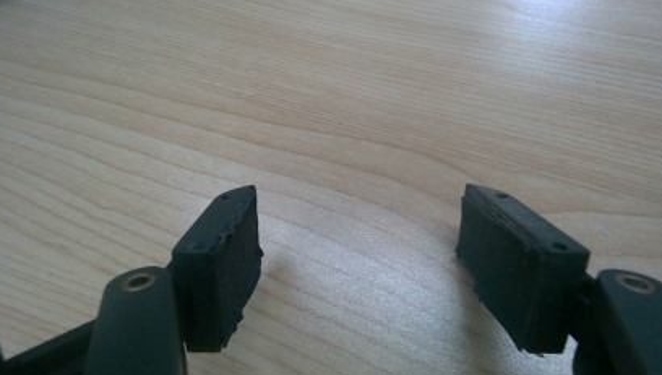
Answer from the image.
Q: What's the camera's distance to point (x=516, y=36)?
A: Around 6.2 inches.
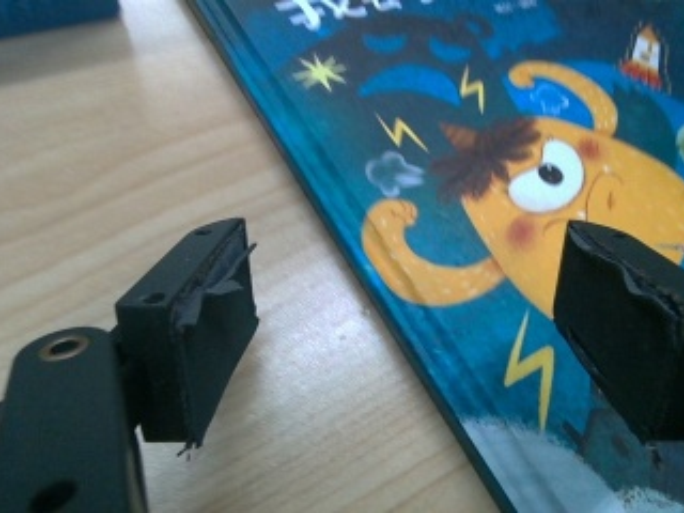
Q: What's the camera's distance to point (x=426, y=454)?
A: Around 4.2 inches.
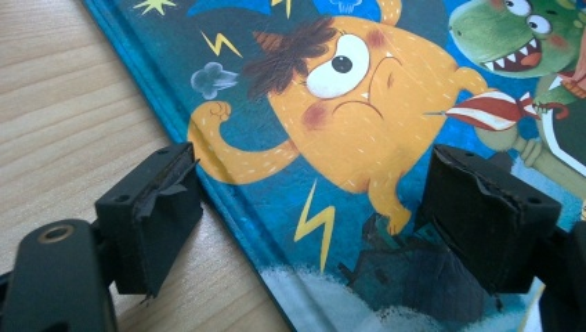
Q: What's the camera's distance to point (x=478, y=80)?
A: Around 4.8 inches.
